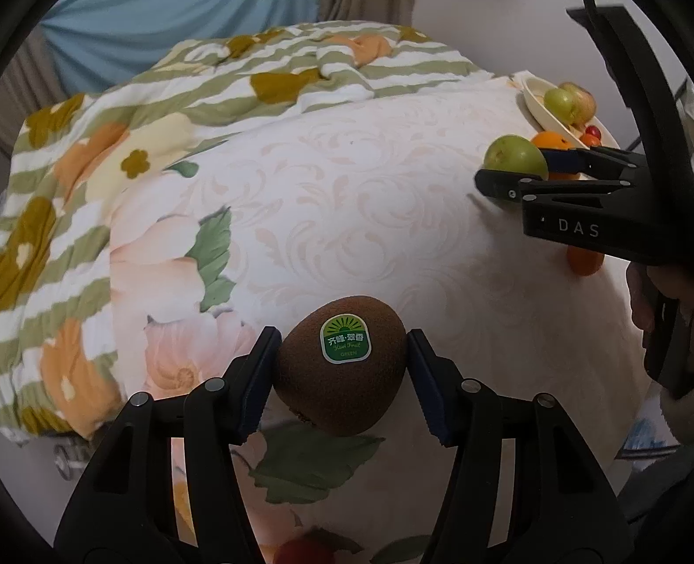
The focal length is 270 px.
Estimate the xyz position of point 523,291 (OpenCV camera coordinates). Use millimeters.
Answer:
(118, 9, 154)

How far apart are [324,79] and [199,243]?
0.512m

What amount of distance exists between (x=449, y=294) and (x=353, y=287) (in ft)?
0.186

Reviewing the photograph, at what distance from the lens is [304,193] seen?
172 mm

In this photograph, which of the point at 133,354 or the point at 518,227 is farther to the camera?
the point at 518,227

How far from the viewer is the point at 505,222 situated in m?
0.174

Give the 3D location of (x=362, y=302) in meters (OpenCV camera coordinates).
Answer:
(0.007, 0.009, 0.112)

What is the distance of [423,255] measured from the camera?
0.523ft

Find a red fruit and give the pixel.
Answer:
(302, 551)

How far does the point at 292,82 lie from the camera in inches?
18.52

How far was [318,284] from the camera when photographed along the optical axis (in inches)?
5.89

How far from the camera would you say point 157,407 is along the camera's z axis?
64mm

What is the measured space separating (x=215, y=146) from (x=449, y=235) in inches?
7.96

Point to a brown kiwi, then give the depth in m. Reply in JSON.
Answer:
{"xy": [341, 364], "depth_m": 0.091}

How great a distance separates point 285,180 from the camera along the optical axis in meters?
0.175

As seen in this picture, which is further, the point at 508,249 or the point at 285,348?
the point at 508,249

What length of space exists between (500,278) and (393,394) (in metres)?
0.109

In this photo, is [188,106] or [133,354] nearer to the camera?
[133,354]

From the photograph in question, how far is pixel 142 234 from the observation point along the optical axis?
154 mm
